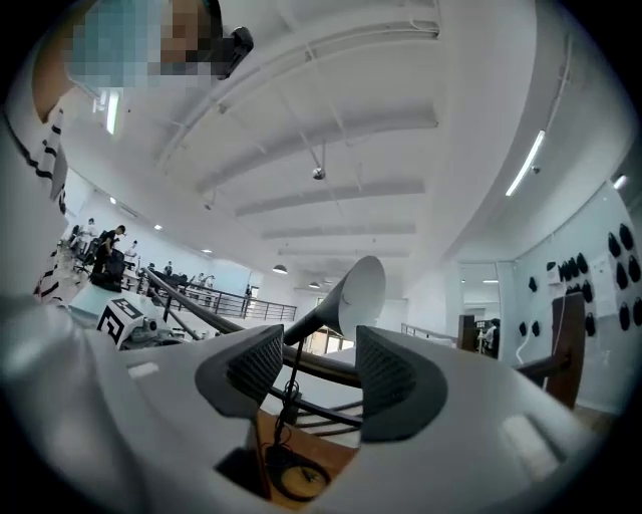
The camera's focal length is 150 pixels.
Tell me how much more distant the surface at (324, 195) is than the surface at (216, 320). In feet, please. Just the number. 10.0
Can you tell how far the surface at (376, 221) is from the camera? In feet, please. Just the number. 14.4
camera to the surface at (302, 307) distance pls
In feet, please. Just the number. 25.7
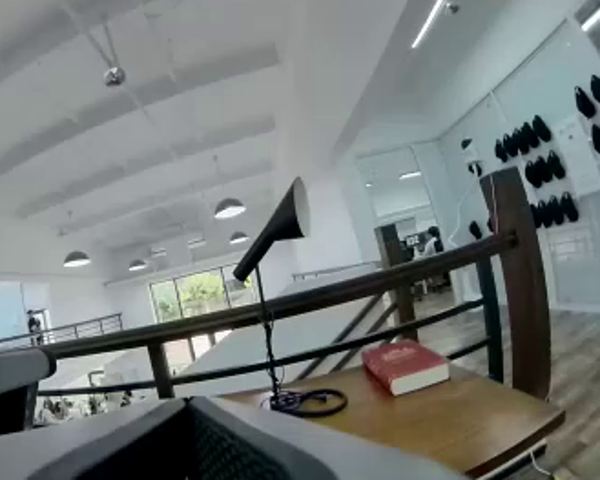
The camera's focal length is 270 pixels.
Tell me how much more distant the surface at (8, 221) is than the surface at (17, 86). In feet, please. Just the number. 6.0
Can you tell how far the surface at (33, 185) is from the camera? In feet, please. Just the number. 11.6
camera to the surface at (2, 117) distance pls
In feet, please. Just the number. 6.8
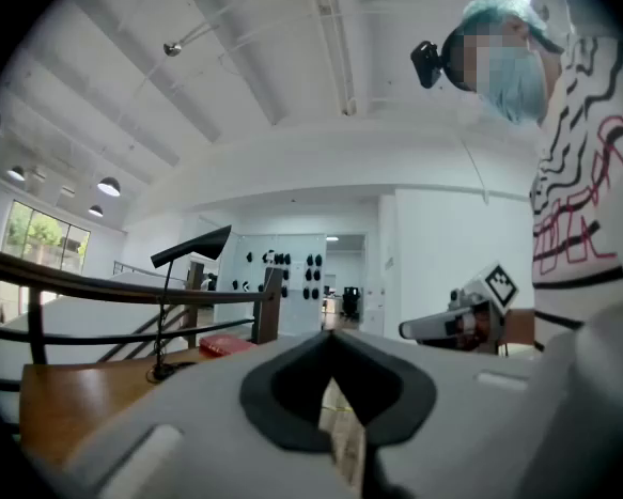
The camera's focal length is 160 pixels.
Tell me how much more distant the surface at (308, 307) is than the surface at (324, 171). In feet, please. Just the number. 6.2
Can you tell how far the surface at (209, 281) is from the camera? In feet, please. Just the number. 15.0
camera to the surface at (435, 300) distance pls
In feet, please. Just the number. 4.3
